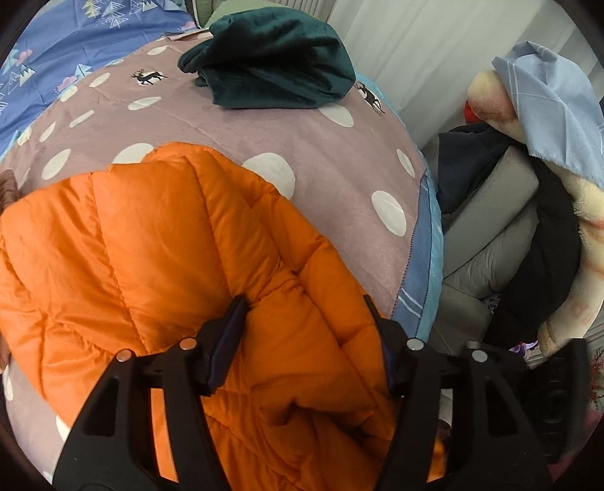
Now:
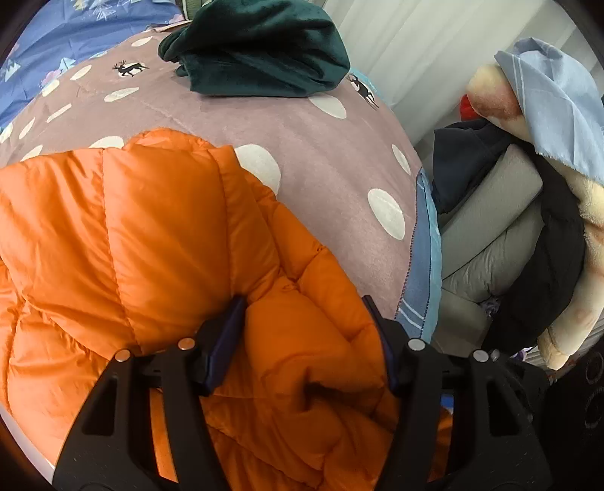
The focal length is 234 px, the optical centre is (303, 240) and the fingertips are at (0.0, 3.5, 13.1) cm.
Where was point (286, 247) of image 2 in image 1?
[288, 241]
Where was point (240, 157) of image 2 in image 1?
[259, 163]
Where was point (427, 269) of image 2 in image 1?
[427, 263]
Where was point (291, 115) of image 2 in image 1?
[303, 125]
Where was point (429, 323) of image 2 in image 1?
[428, 313]
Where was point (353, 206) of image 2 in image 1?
[357, 206]
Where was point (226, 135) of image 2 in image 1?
[247, 145]
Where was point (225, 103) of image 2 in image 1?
[244, 115]
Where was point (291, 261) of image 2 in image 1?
[292, 254]
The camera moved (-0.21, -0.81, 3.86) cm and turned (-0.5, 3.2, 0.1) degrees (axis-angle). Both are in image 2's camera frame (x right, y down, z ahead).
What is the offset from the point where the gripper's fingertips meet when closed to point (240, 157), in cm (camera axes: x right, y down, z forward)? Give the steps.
Same point in image 1: (259, 163)
Lens distortion: small
Without the rotation = (259, 163) rotated by (0.5, -3.2, -0.1) degrees = (245, 160)
Parallax in x = 245 - 240 = 5 px, too small to triangulate
Estimated depth ~ 21.9 cm
Right of the camera ~ -6.3 cm
Down from the camera ~ -8.4 cm
From the fingertips = (right, down, depth) - fingertips = (-6.3, -8.4, 21.9) - (0.0, 3.5, 13.1) = (-6.3, -11.9, 8.8) cm
Would the fingertips close on that exact spot? no
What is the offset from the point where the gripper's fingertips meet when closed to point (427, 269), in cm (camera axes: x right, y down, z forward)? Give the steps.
Same point in image 1: (427, 263)
Lens distortion: large, but it has little effect on this depth
Without the rotation = (427, 263) rotated by (0.5, -3.2, -0.1) degrees = (411, 260)
Parallax in x = 411 - 427 = -16 px
Pixels from centre = 411 - 303 = 108 px
Depth = (focal length * move right - pixels from centre * move ahead) / parallax = (234 * (-0.21) - 108 * 3.86) / (-16) = (-49.14 - 416.88) / (-16) = -466.02 / (-16) = 29.1 cm
Right of the camera ~ 17.3 cm
Down from the camera ~ 4.0 cm
From the fingertips = (right, down, depth) - fingertips = (17.3, 4.0, 29.1) - (0.0, 3.5, 13.1) = (17.3, 0.5, 16.0) cm
Would the fingertips close on that exact spot? no
